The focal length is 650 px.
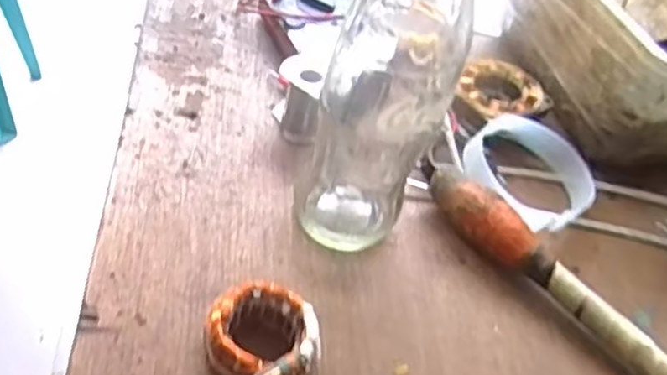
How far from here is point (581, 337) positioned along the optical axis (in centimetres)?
51.5

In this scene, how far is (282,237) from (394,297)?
9.5cm

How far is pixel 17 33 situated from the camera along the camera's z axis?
1424 millimetres

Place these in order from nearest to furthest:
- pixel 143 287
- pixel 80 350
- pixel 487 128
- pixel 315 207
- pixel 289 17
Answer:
1. pixel 80 350
2. pixel 143 287
3. pixel 315 207
4. pixel 487 128
5. pixel 289 17

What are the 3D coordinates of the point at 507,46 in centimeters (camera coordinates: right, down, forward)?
(17.0, -14.5, 73.7)

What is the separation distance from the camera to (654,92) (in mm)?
562

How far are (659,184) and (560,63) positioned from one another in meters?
0.136

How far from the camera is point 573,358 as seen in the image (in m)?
0.502

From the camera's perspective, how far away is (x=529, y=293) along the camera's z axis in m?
0.533

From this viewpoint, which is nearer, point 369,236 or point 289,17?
point 369,236

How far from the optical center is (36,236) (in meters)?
1.234

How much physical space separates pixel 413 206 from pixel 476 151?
0.069m

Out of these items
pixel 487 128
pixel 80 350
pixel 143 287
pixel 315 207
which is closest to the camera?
pixel 80 350

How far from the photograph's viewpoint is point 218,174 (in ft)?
1.802

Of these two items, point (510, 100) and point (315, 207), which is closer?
point (315, 207)

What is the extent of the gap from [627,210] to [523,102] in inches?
4.87

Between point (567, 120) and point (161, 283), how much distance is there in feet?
1.329

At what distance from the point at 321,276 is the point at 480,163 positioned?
0.542 ft

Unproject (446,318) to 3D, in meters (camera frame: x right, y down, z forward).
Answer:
(0.077, 0.095, 0.502)

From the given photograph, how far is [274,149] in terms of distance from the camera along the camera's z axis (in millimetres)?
581

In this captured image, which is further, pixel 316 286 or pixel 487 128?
pixel 487 128

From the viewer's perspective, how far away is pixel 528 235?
52.4cm

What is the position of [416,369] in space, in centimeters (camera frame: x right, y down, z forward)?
(5.2, 12.4, 46.8)
